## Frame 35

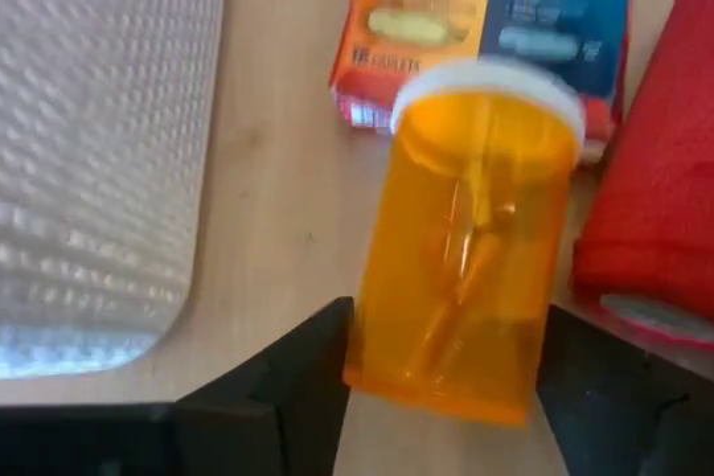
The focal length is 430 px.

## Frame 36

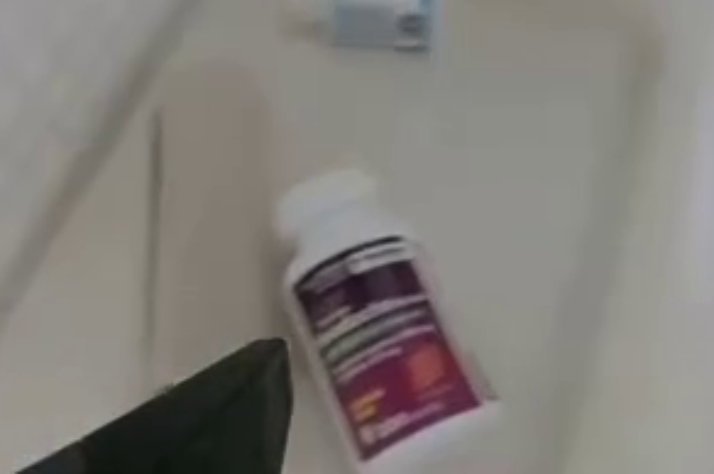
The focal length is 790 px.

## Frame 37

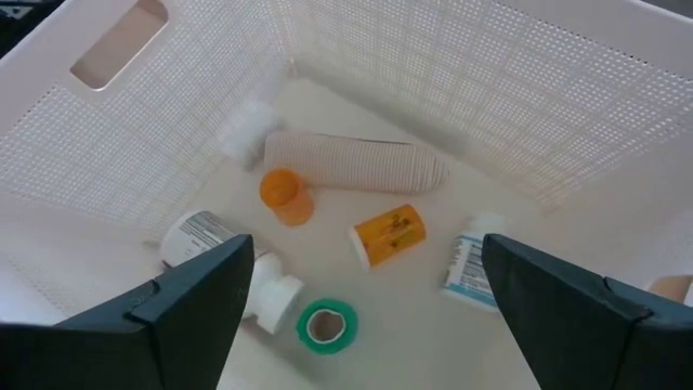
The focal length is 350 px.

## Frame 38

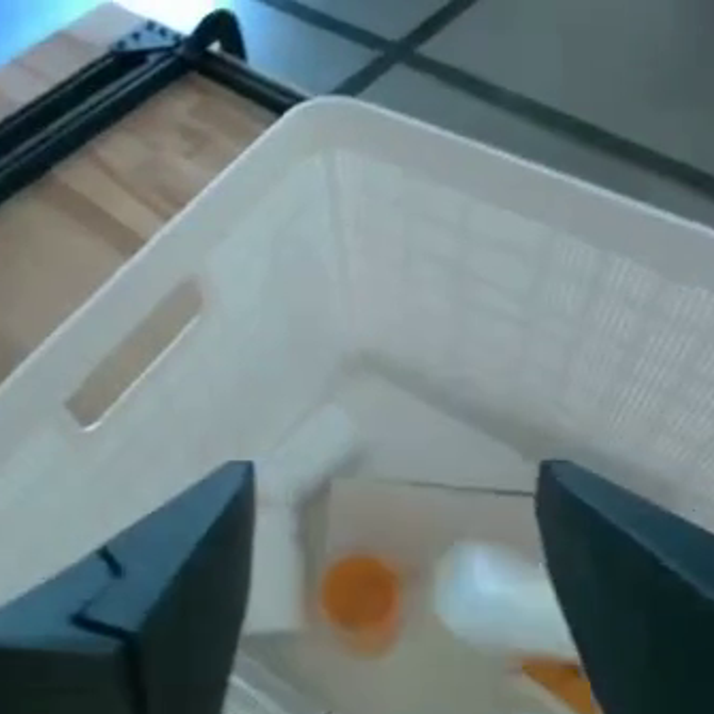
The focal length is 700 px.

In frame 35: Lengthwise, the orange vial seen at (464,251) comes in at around 7.4 centimetres.
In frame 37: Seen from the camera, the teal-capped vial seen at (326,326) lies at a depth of 32.1 centimetres.
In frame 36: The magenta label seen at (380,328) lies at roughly 30.6 centimetres from the camera.
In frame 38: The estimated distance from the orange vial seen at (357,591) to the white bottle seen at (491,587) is 7.2 centimetres.
